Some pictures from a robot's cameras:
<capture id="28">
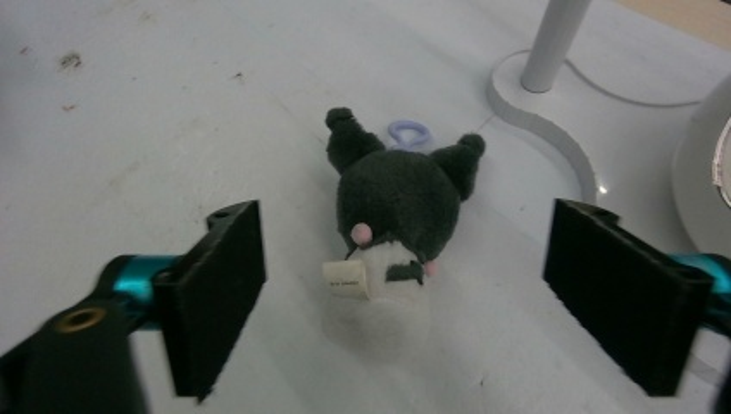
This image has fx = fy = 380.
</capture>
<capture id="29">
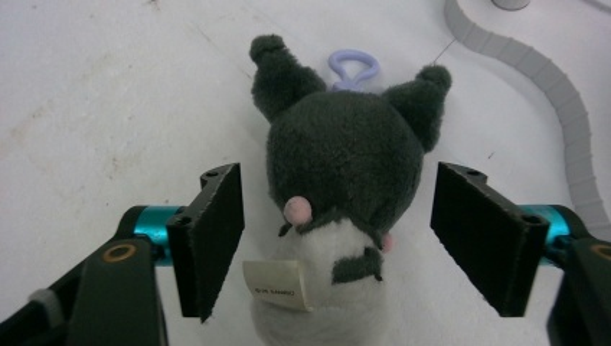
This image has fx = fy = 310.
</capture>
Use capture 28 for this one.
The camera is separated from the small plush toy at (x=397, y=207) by 170 millimeters.
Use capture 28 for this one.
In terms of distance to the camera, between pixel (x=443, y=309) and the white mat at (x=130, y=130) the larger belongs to the white mat at (x=130, y=130).
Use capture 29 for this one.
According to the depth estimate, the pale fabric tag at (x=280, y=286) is 87 millimeters from the camera.
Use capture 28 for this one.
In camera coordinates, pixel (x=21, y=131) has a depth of 284 millimeters.
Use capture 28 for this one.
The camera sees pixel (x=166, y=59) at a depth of 303 millimeters.
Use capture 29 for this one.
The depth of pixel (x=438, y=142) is 159 millimeters.
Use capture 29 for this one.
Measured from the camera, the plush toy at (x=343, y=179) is 104 millimeters away.
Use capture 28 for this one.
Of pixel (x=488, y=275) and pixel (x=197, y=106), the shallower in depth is pixel (x=488, y=275).
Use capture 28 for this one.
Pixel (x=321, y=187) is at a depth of 237 millimeters.
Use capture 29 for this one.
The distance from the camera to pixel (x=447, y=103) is 165 millimeters.
